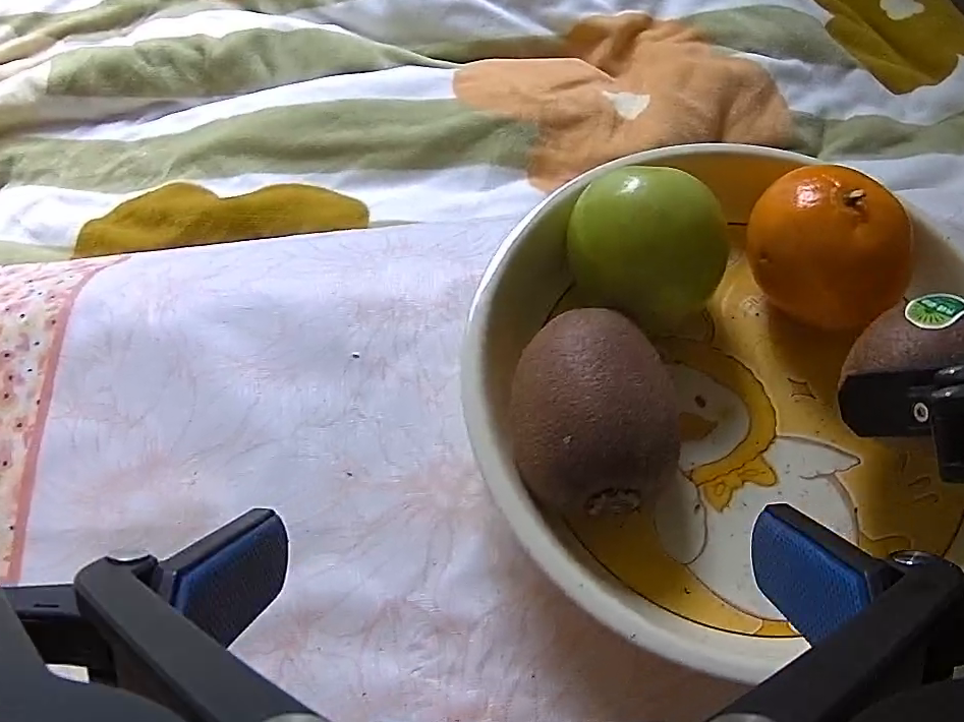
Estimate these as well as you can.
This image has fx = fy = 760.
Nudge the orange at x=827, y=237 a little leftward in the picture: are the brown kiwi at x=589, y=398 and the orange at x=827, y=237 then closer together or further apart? closer together
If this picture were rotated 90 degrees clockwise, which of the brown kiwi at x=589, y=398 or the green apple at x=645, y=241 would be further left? the brown kiwi
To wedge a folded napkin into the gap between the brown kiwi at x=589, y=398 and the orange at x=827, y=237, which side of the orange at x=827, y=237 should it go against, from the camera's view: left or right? left
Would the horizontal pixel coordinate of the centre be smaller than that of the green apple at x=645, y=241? yes
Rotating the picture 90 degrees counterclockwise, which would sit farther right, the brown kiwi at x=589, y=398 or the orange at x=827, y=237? the brown kiwi
